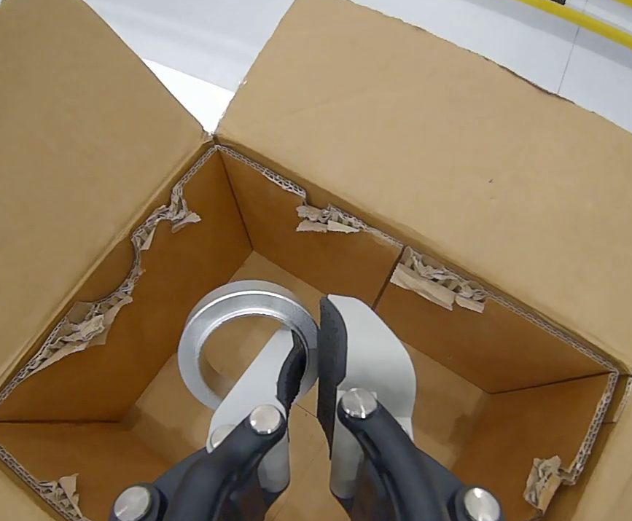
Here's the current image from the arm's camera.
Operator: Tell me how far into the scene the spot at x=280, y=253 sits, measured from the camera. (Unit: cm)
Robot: ~34.8 cm
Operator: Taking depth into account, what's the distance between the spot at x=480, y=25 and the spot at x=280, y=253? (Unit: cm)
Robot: ~166.4 cm
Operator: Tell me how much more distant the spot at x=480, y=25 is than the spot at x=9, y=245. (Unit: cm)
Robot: ~131.9 cm
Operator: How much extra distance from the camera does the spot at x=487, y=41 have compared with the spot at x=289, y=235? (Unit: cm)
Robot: ~117.3 cm
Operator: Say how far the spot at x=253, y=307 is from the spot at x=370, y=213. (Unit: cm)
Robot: ~12.4 cm
